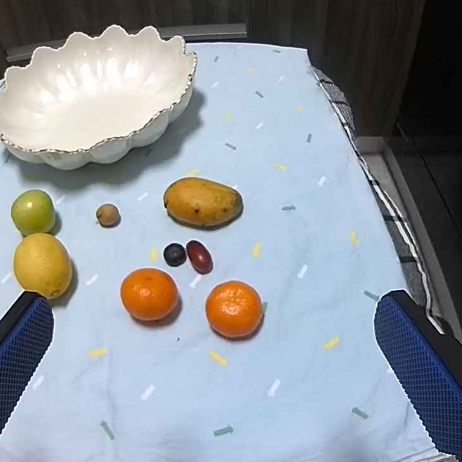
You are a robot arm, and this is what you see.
> If the image were mistakenly rotated 180 degrees, which side of centre would the green apple located at x=33, y=213 land on, left or right?
Options: right | left
right
> Which side of the green apple located at x=33, y=213, right or left from the camera's view, is nearer to the mango located at x=198, y=202 for a hand to reach in?
Options: right | left
right
> Would it be a mistake to describe the lemon located at x=43, y=270 as being to the right of the mango located at x=198, y=202 in this photo?
Options: yes | no
yes
